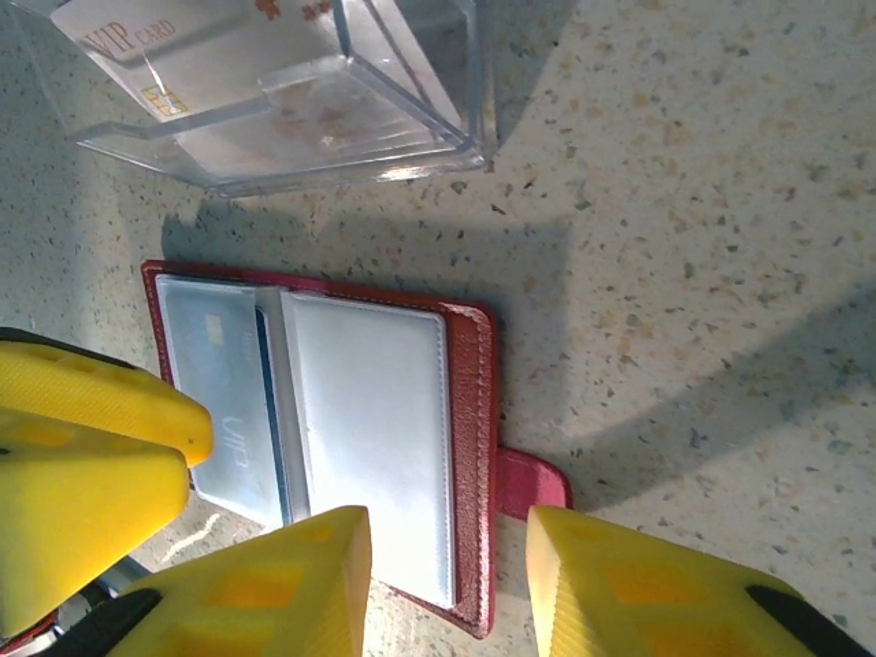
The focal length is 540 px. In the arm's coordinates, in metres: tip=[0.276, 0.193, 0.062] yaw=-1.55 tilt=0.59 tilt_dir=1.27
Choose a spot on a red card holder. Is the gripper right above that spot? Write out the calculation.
Red card holder: at (527, 482)
Going straight down, the gripper lands at: (558, 420)
Offset right in the image ≈ -0.006 m
Offset up in the image ≈ -0.020 m
Image right, in the arm's axes = (cos(yaw), sin(yaw)) = (cos(-1.55), sin(-1.55)) = (0.021, -1.000)
Image up, in the arm's axes = (-sin(yaw), cos(yaw)) = (1.000, 0.021)
Move = offset right × image right + offset up × image up = -0.006 × (0.021, -1.000) + (-0.020) × (1.000, 0.021) = (-0.020, 0.006) m
Goal = tip + move = (0.276, 0.193) + (-0.020, 0.006) = (0.256, 0.199) m
Distance to move = √((-0.020)² + 0.006²) = 0.021 m
Lined up (within 0.02 m)? 0.021 ≥ 0.02, so no
